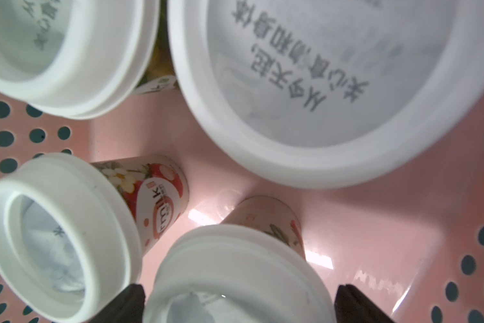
- What side-to-side motion aligns the claw with the yogurt cup seen at (x=75, y=218)?
Options: left 5.9 cm | right 5.9 cm
- left 5.9 cm
- Up or down, in the image from the gripper's camera, to point the fingers at the yogurt cup seen at (x=75, y=218)?
Options: up | down
- up
- Ignoring left-right and up-down, how far ahead of the fingers along the gripper's axis is the pink basket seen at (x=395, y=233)?
Options: 2.0 cm | 5.6 cm | 3.4 cm
- 3.4 cm
